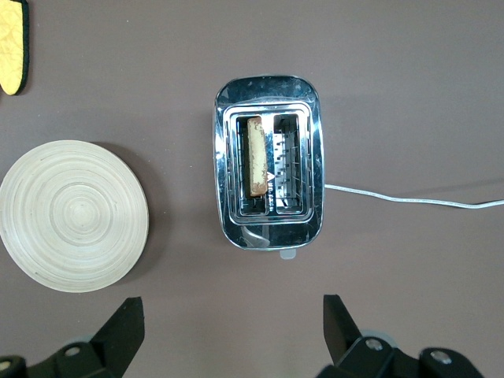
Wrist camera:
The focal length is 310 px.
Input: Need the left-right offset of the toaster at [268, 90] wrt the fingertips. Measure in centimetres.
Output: Something like 3.3 cm right.
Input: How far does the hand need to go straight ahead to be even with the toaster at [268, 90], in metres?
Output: 0.272 m ahead.
